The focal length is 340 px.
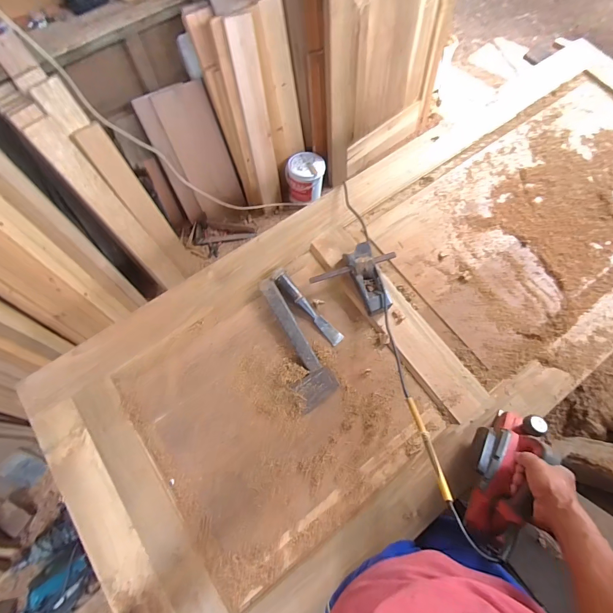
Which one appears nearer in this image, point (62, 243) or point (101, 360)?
point (101, 360)

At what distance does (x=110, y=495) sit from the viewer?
700mm

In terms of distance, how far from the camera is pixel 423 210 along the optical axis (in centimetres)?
96.9

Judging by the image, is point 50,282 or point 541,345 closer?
point 541,345

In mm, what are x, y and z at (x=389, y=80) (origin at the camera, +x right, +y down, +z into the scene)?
(393, -1075, 1594)

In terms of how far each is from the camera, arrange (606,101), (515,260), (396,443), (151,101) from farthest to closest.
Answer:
(151,101) → (606,101) → (515,260) → (396,443)

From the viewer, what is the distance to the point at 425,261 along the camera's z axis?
91.5cm

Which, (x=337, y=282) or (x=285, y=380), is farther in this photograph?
(x=337, y=282)

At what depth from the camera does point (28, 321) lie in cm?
137.0

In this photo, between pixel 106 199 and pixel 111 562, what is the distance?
1.093m

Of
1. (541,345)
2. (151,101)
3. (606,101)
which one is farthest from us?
(151,101)

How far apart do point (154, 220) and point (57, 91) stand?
47.9 cm

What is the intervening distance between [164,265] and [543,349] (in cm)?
138.1

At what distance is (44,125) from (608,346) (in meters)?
1.725

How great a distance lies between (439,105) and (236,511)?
239.0 centimetres

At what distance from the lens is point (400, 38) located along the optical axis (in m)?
1.472

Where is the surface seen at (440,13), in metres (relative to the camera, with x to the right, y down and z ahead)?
(0.606, -1.320, 1.510)

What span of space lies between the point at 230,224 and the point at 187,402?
113.9 cm

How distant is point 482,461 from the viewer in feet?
2.139

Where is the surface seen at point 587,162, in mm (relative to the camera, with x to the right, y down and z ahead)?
(869, -445, 1035)

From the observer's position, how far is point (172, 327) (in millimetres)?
834

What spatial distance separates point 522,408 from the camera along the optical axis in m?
0.783

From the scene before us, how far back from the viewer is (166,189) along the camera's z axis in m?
1.650
